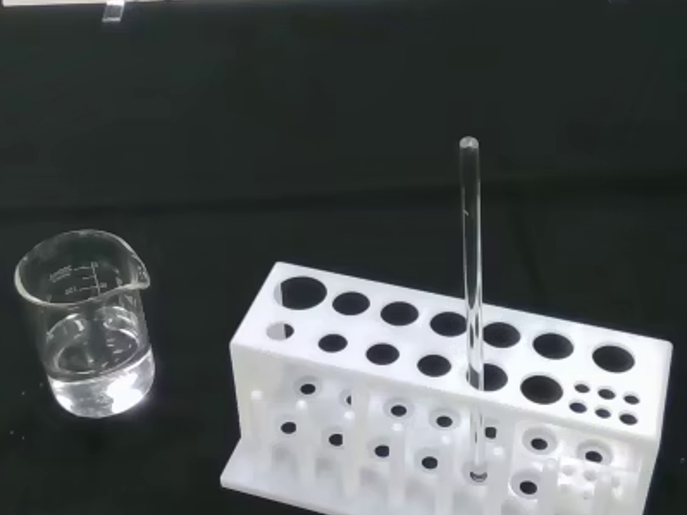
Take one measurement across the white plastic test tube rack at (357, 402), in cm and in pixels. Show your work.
True size ≈ 22.6 cm
Opposite edges: (234, 380), (651, 469)
Apparent size = sqrt((651 - 234)^2 + (469 - 380)^2) = 426 px
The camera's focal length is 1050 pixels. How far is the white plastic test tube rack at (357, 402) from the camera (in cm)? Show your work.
Depth = focal length * true size / apparent size = 1050 * 22.6 / 426 = 55.7 cm
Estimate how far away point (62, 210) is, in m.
0.807
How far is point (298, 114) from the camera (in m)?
0.897
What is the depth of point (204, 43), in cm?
99.3
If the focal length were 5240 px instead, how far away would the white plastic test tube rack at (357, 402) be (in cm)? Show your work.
Depth = focal length * true size / apparent size = 5240 * 22.6 / 426 = 278.0 cm
